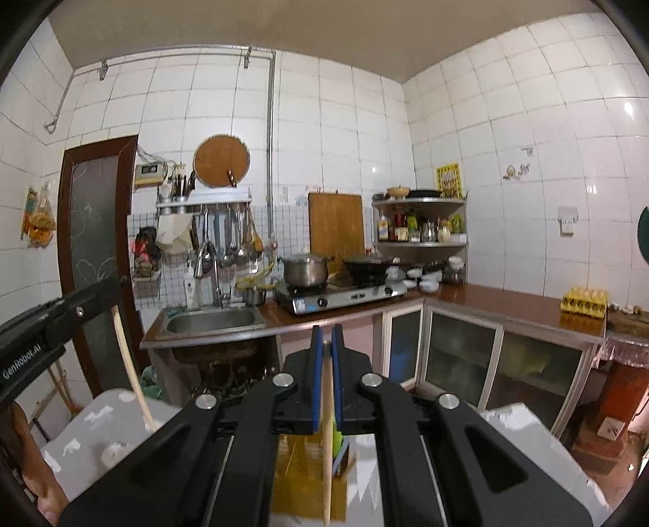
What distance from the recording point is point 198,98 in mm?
1273

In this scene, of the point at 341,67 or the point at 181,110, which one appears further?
the point at 341,67

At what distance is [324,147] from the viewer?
1.72 meters

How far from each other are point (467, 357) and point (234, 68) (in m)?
2.50

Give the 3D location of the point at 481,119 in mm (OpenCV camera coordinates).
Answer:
(1186, -1113, 1383)

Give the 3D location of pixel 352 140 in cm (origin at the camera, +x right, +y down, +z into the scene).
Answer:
(21.5, -100.1, 181.6)

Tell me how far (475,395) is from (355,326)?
844mm

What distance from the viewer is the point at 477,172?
5.057 feet

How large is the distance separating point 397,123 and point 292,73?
1.07 meters

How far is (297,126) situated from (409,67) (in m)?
1.31

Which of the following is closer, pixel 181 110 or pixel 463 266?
pixel 181 110

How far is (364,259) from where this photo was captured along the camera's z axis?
148.3 cm

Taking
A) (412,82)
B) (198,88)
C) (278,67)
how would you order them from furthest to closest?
(412,82), (278,67), (198,88)

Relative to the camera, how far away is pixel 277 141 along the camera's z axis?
1.56m

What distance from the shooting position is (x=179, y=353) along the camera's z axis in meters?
0.96

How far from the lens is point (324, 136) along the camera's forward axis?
1.71 meters

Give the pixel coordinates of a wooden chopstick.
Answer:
(326, 445)

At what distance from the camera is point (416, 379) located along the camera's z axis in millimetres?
1512
